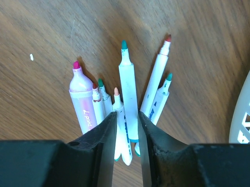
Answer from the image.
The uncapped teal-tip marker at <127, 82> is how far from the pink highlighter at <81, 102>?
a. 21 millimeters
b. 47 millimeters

b

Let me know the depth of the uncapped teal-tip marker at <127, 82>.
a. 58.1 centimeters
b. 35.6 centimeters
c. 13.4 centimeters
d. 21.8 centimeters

c

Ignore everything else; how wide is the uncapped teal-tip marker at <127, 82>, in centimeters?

1.3 centimeters

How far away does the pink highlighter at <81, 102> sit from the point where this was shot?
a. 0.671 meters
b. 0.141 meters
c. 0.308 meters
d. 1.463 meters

b

